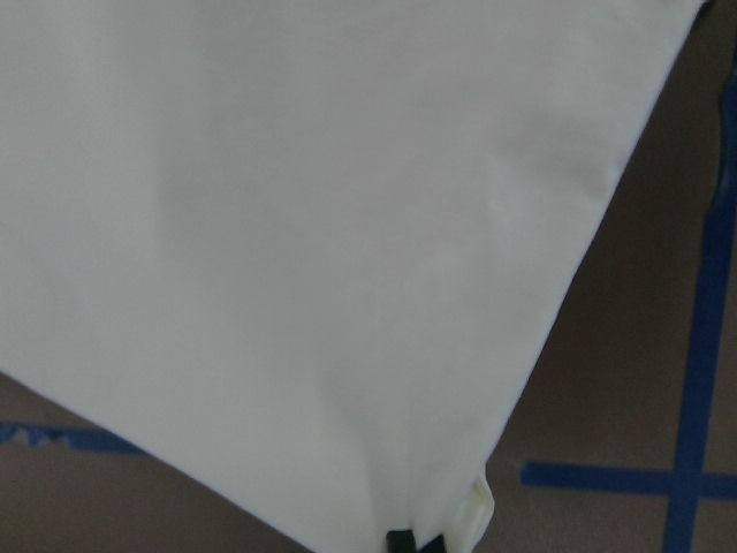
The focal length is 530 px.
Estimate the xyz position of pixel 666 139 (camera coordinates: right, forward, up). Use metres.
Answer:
(0.097, 0.173, 0.044)

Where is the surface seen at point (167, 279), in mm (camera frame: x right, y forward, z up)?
(-78, 205, -2)

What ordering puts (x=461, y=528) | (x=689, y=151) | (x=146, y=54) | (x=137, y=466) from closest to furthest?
(x=461, y=528) → (x=689, y=151) → (x=146, y=54) → (x=137, y=466)

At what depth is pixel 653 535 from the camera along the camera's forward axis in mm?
194

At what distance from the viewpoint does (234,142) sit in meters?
0.198

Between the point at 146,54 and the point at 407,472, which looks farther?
the point at 146,54

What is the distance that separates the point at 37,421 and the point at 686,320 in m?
0.257

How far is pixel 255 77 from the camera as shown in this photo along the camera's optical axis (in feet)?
0.632

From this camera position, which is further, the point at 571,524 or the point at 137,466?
the point at 137,466

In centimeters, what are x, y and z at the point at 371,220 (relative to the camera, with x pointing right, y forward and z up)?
(0.1, 19.2, 2.0)

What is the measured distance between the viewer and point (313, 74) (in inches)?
7.45

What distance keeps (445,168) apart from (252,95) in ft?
0.246

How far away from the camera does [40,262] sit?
0.692ft

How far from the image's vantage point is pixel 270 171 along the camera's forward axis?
0.197 metres

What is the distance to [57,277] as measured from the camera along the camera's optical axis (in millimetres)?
211

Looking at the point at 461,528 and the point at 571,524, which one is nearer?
the point at 461,528

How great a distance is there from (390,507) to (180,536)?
0.112 m

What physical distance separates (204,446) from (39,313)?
8.6 centimetres

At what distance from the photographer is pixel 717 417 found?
18.5 centimetres

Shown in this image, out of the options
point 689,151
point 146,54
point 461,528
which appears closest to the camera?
point 461,528

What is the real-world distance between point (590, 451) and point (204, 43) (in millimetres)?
203

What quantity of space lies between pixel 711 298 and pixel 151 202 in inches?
7.99

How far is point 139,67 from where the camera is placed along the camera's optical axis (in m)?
0.198
